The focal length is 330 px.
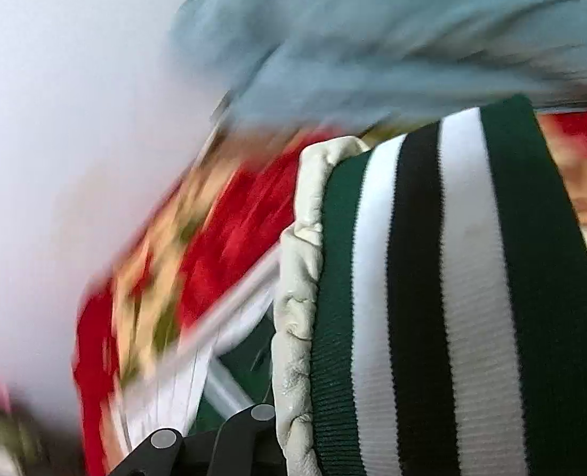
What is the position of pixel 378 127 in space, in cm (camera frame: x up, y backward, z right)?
(16.2, -44.7, 11.8)

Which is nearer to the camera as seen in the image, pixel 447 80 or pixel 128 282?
pixel 447 80

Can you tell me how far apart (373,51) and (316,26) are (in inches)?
4.41

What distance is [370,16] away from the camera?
0.388 metres

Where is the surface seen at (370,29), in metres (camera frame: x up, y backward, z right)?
(0.308, -0.400, 0.099)

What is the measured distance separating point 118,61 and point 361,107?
2.230 ft

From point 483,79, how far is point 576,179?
0.208 metres

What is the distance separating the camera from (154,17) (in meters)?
0.678

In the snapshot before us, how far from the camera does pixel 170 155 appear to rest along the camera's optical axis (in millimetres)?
909

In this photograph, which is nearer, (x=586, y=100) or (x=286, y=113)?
(x=586, y=100)

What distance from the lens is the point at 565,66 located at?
260 mm

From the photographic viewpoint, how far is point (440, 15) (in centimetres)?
31.8

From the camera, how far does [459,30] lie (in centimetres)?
31.6

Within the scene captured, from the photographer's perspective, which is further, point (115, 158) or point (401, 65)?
point (115, 158)

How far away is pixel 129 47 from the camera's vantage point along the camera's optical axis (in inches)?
27.35

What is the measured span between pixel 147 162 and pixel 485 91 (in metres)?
0.868

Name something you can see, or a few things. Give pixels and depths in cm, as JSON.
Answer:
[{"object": "pale blue garment", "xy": [421, 9], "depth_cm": 32.9}]

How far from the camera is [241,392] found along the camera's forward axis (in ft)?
1.038
